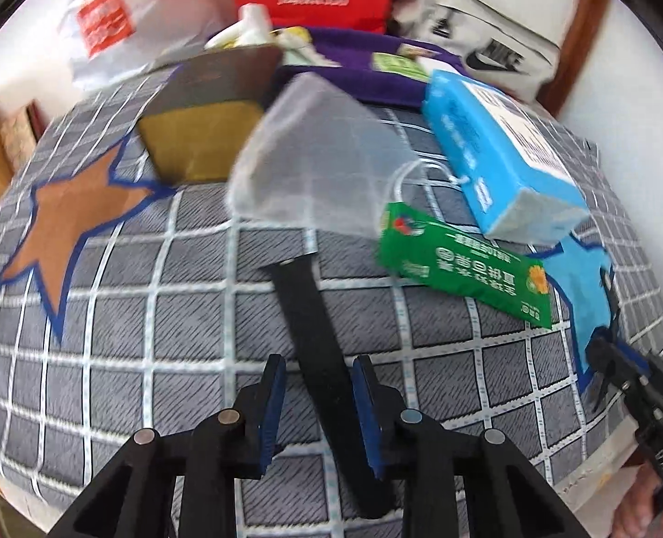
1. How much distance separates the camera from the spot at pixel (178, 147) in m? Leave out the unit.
0.141
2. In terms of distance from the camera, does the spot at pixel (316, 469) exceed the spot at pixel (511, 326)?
no
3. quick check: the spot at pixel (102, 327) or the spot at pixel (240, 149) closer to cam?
spot at pixel (102, 327)
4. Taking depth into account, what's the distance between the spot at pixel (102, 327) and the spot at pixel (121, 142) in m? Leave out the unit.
0.185
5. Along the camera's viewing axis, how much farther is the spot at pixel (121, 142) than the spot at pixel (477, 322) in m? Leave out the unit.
0.048
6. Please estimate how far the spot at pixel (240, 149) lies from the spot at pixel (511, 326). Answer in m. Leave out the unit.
0.192
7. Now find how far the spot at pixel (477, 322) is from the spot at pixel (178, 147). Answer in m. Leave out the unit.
0.201
